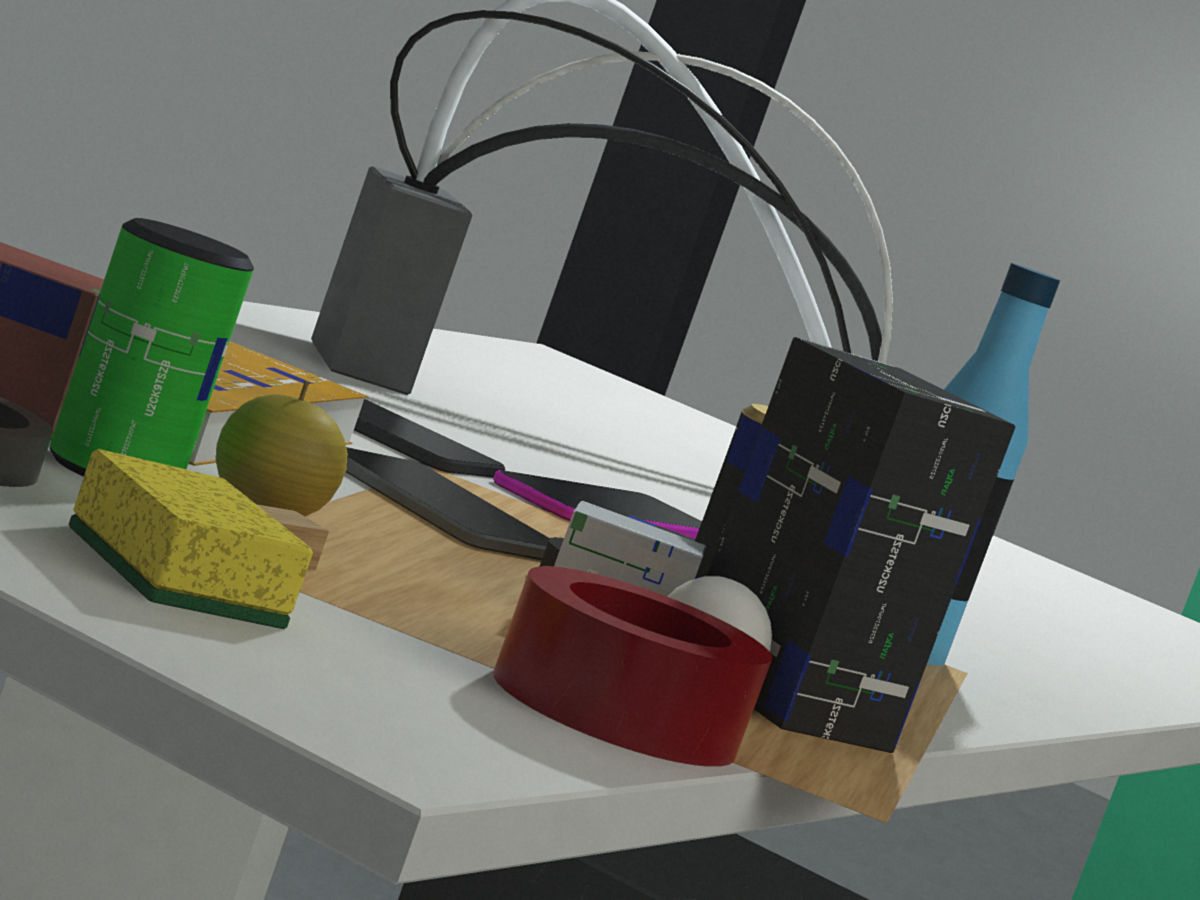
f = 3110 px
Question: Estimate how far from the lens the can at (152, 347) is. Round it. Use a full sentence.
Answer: Relative to the camera, the can at (152, 347) sits at a depth of 1.5m.

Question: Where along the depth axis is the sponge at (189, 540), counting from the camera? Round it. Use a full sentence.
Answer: Seen from the camera, the sponge at (189, 540) lies at a depth of 1.3m.

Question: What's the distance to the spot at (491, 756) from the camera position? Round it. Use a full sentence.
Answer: The range from the camera to the spot at (491, 756) is 1.2m.

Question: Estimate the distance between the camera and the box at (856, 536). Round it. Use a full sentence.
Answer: Along the camera's viewing axis, the box at (856, 536) is 1.5m out.

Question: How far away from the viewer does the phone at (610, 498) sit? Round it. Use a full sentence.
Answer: The estimated depth of the phone at (610, 498) from the camera is 1.9m.

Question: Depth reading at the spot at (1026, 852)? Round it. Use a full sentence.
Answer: Relative to the camera, the spot at (1026, 852) sits at a depth of 5.4m.

